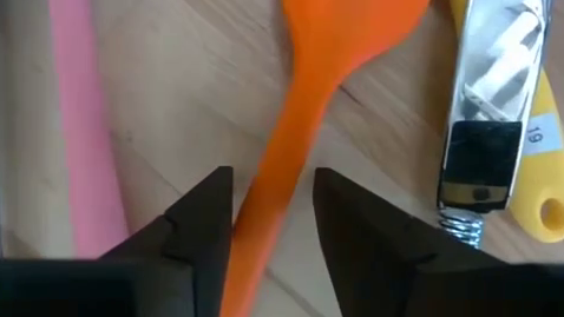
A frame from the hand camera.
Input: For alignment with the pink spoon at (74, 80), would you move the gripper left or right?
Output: Left
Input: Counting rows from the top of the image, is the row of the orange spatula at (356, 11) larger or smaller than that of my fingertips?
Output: Smaller
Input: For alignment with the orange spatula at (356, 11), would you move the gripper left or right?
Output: Right
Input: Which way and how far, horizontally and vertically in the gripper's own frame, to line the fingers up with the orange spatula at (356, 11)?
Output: 20 mm right, then 46 mm up
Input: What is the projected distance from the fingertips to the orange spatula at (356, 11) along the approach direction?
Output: 7 mm
